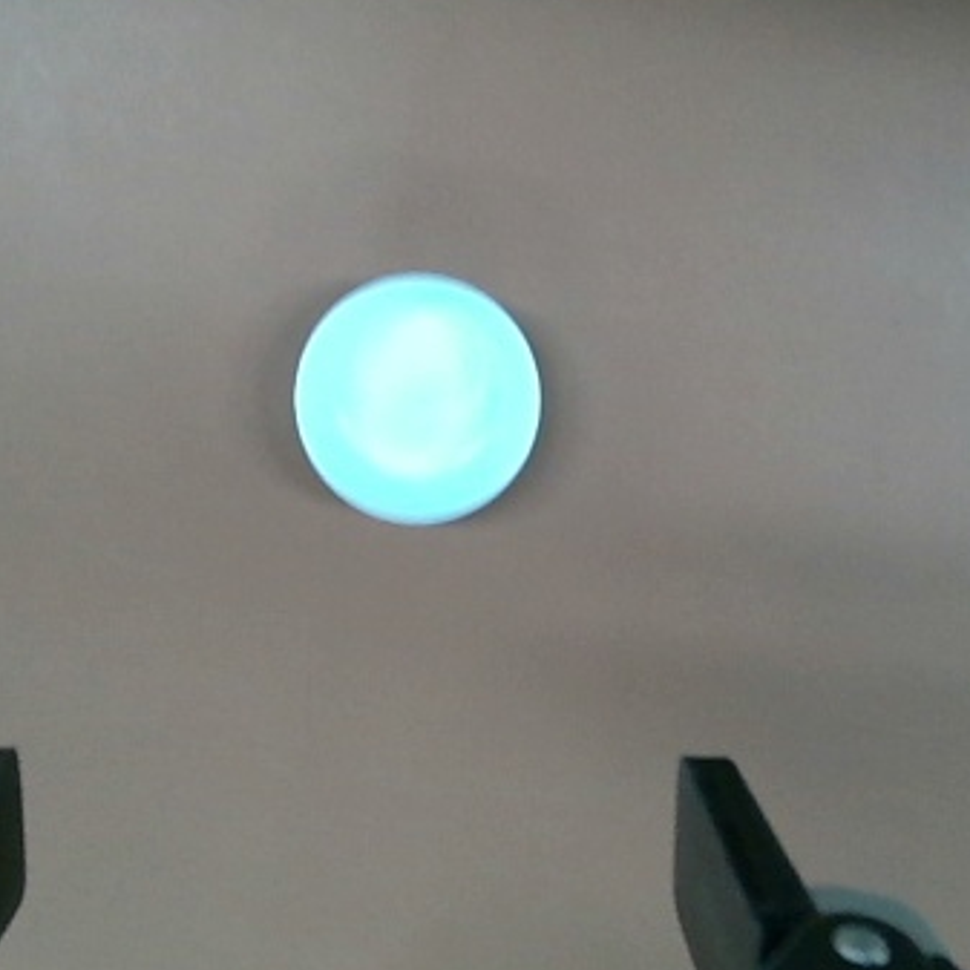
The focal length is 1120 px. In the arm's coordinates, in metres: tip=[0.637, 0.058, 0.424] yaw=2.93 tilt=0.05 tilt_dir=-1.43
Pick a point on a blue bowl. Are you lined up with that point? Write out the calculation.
Blue bowl: pixel (418, 398)
Where the gripper would land: (418, 430)
Offset right in the picture: about 0.000 m
Offset up in the picture: about 0.017 m
Picture right, in the arm's axes = (cos(yaw), sin(yaw)) = (cos(2.93), sin(2.93)) = (-0.978, 0.210)
Picture up, in the arm's axes = (-sin(yaw), cos(yaw)) = (-0.210, -0.978)
Move = offset right * picture right + offset up * picture up = 0.000 * (-0.978, 0.210) + 0.017 * (-0.210, -0.978) = (-0.004, -0.017) m
Goal = tip + move = (0.637, 0.058) + (-0.004, -0.017) = (0.633, 0.041) m
Length of the move = sqrt((-0.004)^2 + (-0.017)^2) = 0.017 m
Lined up (within 0.02 m)? 0.017 < 0.02, so yes
